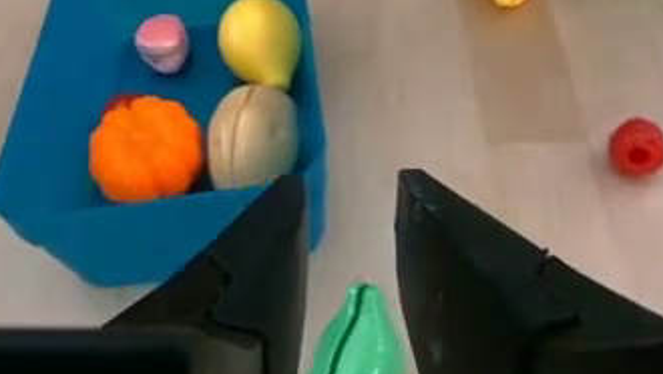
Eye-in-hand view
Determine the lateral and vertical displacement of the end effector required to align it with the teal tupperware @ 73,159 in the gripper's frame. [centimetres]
11.2cm left, 7.9cm down

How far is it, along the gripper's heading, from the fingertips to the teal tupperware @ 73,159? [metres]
around 0.181m

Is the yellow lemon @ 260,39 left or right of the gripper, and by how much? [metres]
0.024m left

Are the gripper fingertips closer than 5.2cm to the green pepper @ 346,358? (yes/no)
no

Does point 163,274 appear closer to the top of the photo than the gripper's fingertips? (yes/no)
no

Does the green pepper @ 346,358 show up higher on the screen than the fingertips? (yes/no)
no

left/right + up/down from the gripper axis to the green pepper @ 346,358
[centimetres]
0.9cm right, 9.8cm down

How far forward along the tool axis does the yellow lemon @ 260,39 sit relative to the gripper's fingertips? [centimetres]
around 21.5cm

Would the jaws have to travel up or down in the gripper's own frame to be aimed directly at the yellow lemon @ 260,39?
down

